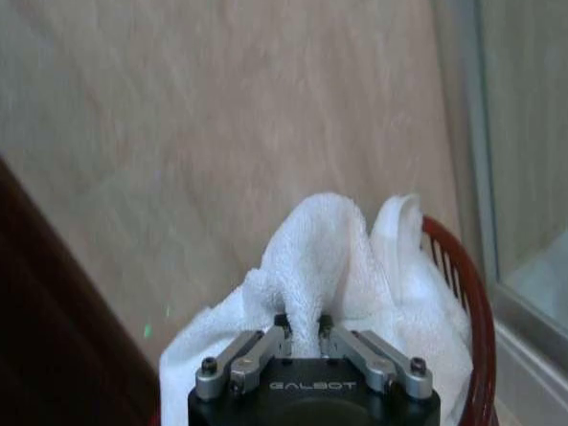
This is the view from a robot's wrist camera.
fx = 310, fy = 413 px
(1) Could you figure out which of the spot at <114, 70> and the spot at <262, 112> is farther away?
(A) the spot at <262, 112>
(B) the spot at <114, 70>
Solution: A
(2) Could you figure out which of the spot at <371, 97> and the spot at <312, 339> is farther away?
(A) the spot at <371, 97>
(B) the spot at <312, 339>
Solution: A
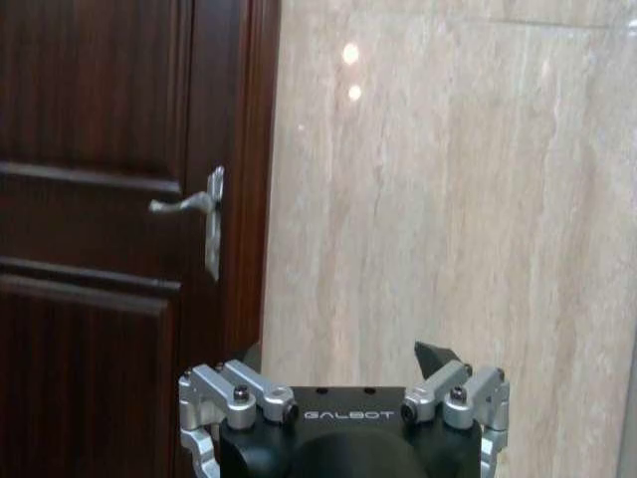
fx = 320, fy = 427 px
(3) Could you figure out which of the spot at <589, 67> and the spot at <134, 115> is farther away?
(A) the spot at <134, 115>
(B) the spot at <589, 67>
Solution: A
